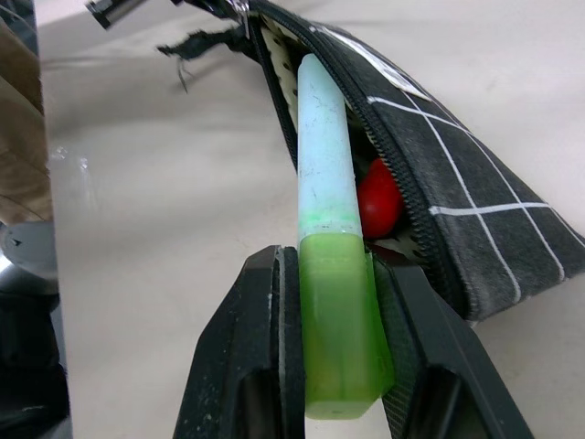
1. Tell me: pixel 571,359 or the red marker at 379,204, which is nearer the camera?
The red marker at 379,204
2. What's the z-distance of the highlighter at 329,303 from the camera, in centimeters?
About 7.7 centimeters
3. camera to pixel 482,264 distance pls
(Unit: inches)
About 3.8 inches
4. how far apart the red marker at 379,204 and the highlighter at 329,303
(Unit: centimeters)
About 5.6 centimeters
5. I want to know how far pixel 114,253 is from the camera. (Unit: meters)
About 0.216 meters
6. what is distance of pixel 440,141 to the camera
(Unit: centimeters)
About 12.9 centimeters
